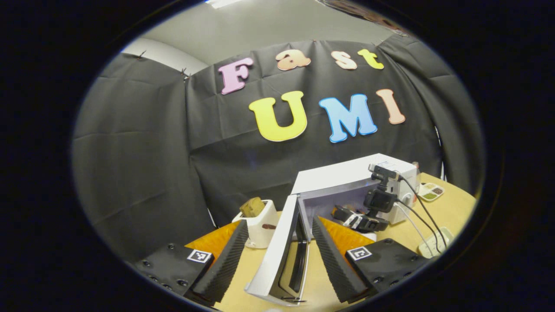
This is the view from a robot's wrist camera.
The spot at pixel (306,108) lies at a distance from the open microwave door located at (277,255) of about 83.7 cm.
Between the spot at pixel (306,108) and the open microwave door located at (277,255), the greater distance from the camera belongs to the spot at pixel (306,108).
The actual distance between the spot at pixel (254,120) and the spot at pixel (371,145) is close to 76.6 cm.
